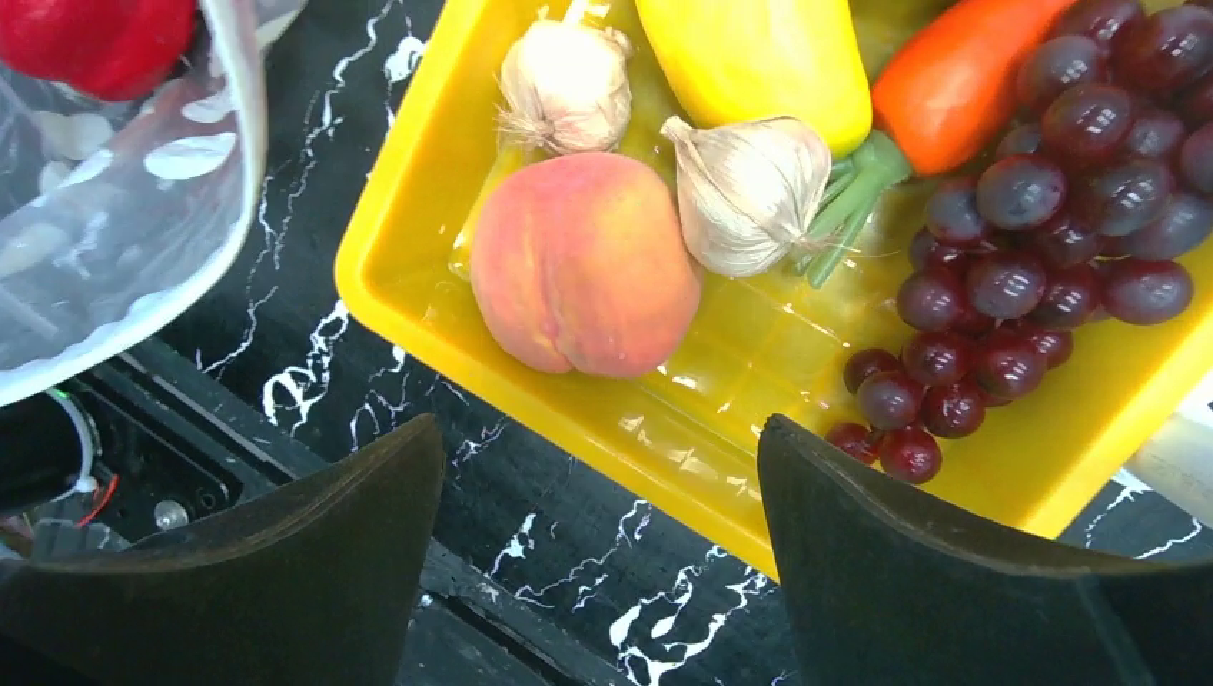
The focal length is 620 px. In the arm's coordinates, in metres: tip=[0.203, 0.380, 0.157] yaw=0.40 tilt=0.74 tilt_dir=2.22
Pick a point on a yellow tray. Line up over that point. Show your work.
Yellow tray: pixel (663, 429)
Going straight down, the gripper lands at: (622, 372)
Error right in the picture ≈ 0.010 m
Error up in the picture ≈ -0.029 m
Picture right, in the arm's axes = (cos(yaw), sin(yaw)) = (cos(0.40), sin(0.40)) = (0.921, 0.389)
Picture up, in the arm's axes = (-sin(yaw), cos(yaw)) = (-0.389, 0.921)
Move = error right × picture right + error up × picture up = 0.010 × (0.921, 0.389) + (-0.029) × (-0.389, 0.921) = (0.020, -0.023) m
Target = tip + move = (0.203, 0.380) + (0.020, -0.023) = (0.223, 0.357) m
Length of the move = √(0.020² + (-0.023)²) = 0.030 m
Lined up before moving (within 0.02 m)? 0.030 ≥ 0.02, so no
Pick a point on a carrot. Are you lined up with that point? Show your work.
Carrot: pixel (946, 85)
Going straight down, the gripper lands at: (622, 372)
Error right in the picture ≈ 0.100 m
Error up in the picture ≈ 0.092 m
Picture right, in the arm's axes = (cos(yaw), sin(yaw)) = (cos(0.40), sin(0.40)) = (0.921, 0.389)
Picture up, in the arm's axes = (-sin(yaw), cos(yaw)) = (-0.389, 0.921)
Move = error right × picture right + error up × picture up = 0.100 × (0.921, 0.389) + 0.092 × (-0.389, 0.921) = (0.056, 0.124) m
Target = tip + move = (0.203, 0.380) + (0.056, 0.124) = (0.259, 0.504) m
Length of the move = √(0.056² + 0.124²) = 0.136 m
Lined up (within 0.02 m)? 0.136 ≥ 0.02, so no
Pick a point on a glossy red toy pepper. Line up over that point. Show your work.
Glossy red toy pepper: pixel (107, 46)
Going straight down, the gripper lands at: (622, 372)
Error right in the picture ≈ -0.203 m
Error up in the picture ≈ 0.119 m
Picture right, in the arm's axes = (cos(yaw), sin(yaw)) = (cos(0.40), sin(0.40)) = (0.921, 0.389)
Picture up, in the arm's axes = (-sin(yaw), cos(yaw)) = (-0.389, 0.921)
Move = error right × picture right + error up × picture up = -0.203 × (0.921, 0.389) + 0.119 × (-0.389, 0.921) = (-0.233, 0.031) m
Target = tip + move = (0.203, 0.380) + (-0.233, 0.031) = (-0.030, 0.411) m
Length of the move = √((-0.233)² + 0.031²) = 0.235 m
Lined up before moving (within 0.02 m)? 0.235 ≥ 0.02, so no
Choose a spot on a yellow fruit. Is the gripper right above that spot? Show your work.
Yellow fruit: pixel (760, 60)
Going straight down, the gripper lands at: (622, 372)
Error right in the picture ≈ 0.043 m
Error up in the picture ≈ 0.098 m
Picture right, in the arm's axes = (cos(yaw), sin(yaw)) = (cos(0.40), sin(0.40)) = (0.921, 0.389)
Picture up, in the arm's axes = (-sin(yaw), cos(yaw)) = (-0.389, 0.921)
Move = error right × picture right + error up × picture up = 0.043 × (0.921, 0.389) + 0.098 × (-0.389, 0.921) = (0.001, 0.107) m
Target = tip + move = (0.203, 0.380) + (0.001, 0.107) = (0.204, 0.487) m
Length of the move = √(0.001² + 0.107²) = 0.107 m
Lined up (within 0.02 m)? 0.107 ≥ 0.02, so no
